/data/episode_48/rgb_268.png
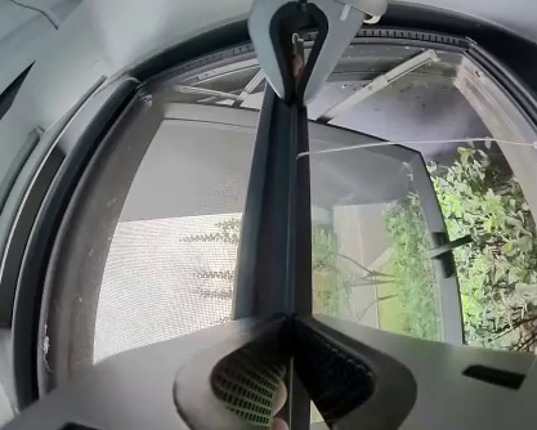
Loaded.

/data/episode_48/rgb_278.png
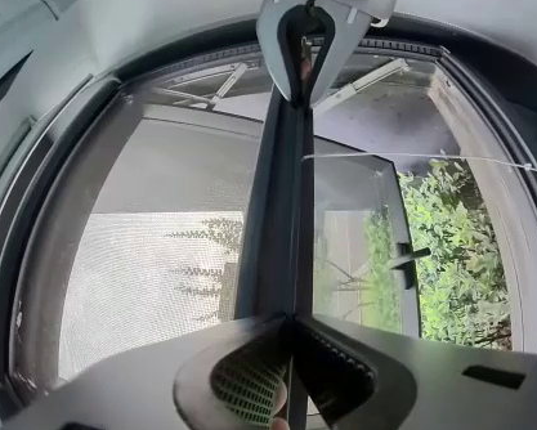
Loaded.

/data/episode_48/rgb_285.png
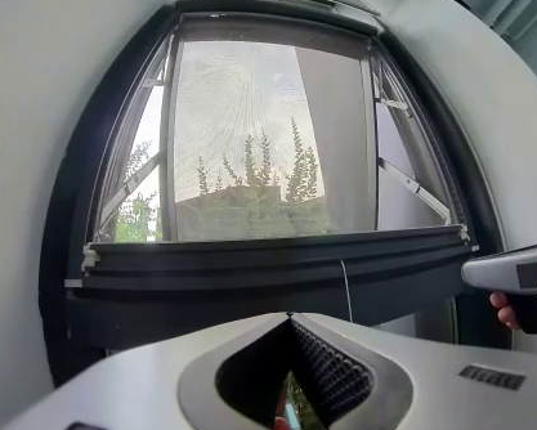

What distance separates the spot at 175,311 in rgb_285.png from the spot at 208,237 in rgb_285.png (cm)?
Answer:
The estimated distance from the spot at 208,237 in rgb_285.png to the spot at 175,311 in rgb_285.png is 38.1cm.
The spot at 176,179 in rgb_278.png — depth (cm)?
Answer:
The depth at the spot at 176,179 in rgb_278.png is 43.3cm.
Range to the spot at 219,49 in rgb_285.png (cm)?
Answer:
The z-distance from the camera to the spot at 219,49 in rgb_285.png is 52.8cm.
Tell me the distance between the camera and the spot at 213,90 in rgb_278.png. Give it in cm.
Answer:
Looking through the camera, the spot at 213,90 in rgb_278.png is about 43.7cm away.
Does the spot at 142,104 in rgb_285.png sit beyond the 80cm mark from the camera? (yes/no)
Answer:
no
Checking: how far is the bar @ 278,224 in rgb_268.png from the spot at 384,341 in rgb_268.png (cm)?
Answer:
A straight line from the bar @ 278,224 in rgb_268.png to the spot at 384,341 in rgb_268.png would be 8.7cm long.
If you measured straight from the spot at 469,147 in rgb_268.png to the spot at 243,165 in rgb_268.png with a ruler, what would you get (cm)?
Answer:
Measured in 3D, the distance from the spot at 469,147 in rgb_268.png to the spot at 243,165 in rgb_268.png is 62.8cm.
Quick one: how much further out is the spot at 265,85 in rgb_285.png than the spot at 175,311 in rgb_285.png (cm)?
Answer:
The spot at 265,85 in rgb_285.png sits deeper in the scene than the spot at 175,311 in rgb_285.png, by 35.7cm.
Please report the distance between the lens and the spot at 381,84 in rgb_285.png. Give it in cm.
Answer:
The camera is separated from the spot at 381,84 in rgb_285.png by 52.7cm.
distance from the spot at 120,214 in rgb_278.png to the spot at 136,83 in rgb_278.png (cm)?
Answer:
The Euclidean distance from the spot at 120,214 in rgb_278.png to the spot at 136,83 in rgb_278.png measures 31.9cm.
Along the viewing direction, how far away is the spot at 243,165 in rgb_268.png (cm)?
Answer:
Along the camera's viewing axis, the spot at 243,165 in rgb_268.png is 44.7cm out.
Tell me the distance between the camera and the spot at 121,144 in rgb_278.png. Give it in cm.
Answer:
From where the picture was taken, the spot at 121,144 in rgb_278.png is about 42.5cm away.
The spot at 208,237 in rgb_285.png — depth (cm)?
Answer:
The spot at 208,237 in rgb_285.png is at a depth of 57.8cm.
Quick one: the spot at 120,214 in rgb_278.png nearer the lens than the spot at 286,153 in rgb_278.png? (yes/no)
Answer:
no
